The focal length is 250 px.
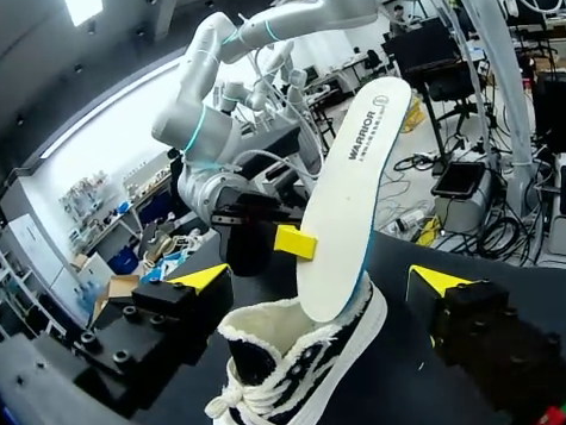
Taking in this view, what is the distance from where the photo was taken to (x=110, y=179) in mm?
3905

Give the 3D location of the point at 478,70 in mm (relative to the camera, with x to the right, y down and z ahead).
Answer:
(953, -687, 817)

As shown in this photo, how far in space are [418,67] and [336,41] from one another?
518.6 centimetres

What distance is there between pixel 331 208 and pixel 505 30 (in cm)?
85.7

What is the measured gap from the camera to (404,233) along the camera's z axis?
1.324 metres

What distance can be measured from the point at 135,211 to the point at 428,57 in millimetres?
4552

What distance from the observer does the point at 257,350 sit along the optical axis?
0.170m

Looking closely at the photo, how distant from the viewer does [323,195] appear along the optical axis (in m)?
0.233

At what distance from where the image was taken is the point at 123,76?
3.385 m

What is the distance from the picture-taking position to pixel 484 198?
80.0cm

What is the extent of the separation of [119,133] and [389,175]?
4529mm

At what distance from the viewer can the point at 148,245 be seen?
1.277m

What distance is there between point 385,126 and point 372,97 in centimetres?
4.4

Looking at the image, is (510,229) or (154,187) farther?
(154,187)

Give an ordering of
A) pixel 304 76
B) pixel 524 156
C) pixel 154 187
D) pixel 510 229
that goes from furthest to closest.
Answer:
pixel 154 187 > pixel 304 76 > pixel 510 229 > pixel 524 156

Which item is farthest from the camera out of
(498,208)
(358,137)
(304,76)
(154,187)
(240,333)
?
(154,187)

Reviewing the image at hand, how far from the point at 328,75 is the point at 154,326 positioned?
6.020 metres

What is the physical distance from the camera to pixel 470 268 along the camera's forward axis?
22.7cm

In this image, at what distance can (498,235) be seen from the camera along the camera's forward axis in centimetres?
79.4

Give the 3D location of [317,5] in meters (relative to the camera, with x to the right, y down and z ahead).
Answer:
(0.056, -0.433, 0.394)

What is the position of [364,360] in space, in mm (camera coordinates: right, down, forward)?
(78, 161, 225)

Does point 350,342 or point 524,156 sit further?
point 524,156

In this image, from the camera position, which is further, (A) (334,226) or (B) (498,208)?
(B) (498,208)
